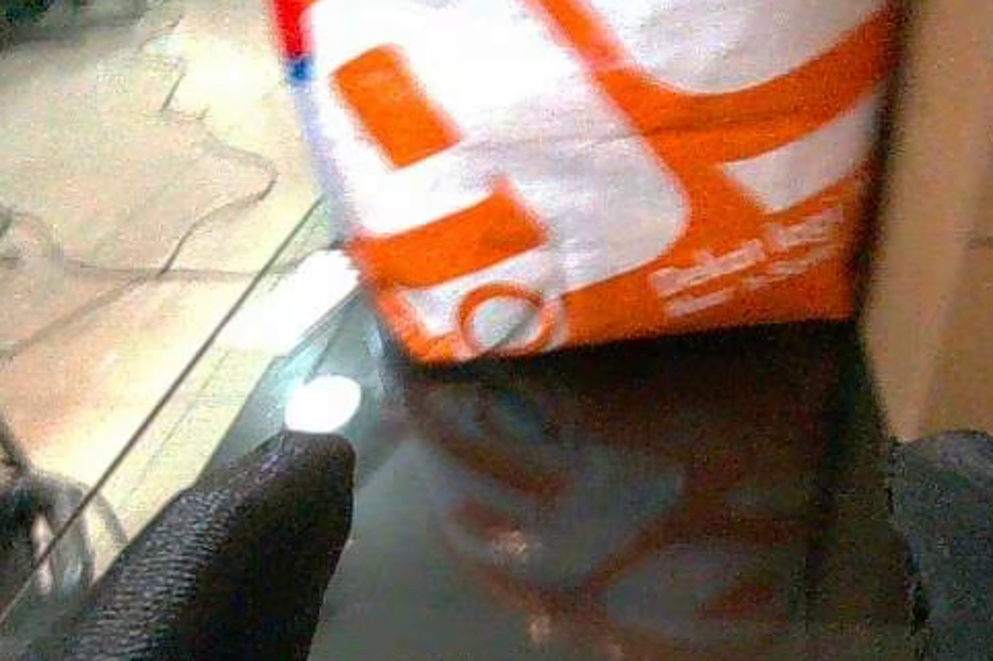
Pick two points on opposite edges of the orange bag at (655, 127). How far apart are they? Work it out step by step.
True span ≈ 27.6 cm
Endpoints: (324, 127), (874, 127)
Apparent span = 874 - 324 = 550 px
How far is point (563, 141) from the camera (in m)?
0.392
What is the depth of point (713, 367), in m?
0.472
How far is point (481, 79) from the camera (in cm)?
38.3
